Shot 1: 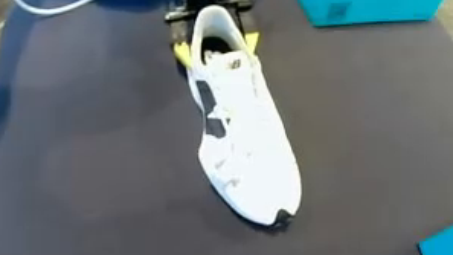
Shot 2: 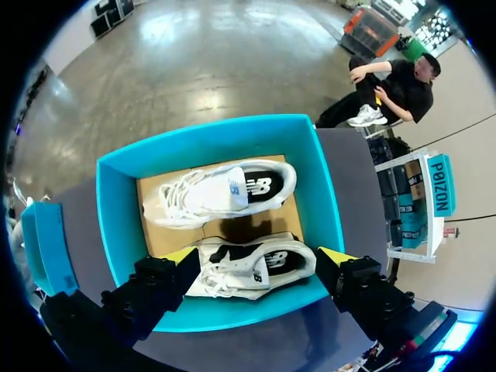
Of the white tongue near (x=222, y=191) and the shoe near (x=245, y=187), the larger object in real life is the shoe.
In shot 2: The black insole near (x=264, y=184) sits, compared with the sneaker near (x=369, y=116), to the left in the photo.
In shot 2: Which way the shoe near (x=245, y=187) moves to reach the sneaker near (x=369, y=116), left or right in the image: right.
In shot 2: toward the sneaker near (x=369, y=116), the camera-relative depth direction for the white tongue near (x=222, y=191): farther
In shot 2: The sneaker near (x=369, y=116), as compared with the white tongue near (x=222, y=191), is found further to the right in the image.
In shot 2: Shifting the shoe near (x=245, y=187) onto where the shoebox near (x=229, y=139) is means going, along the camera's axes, 2.9 centimeters to the left, 8.1 centimeters up and 2.3 centimeters forward.
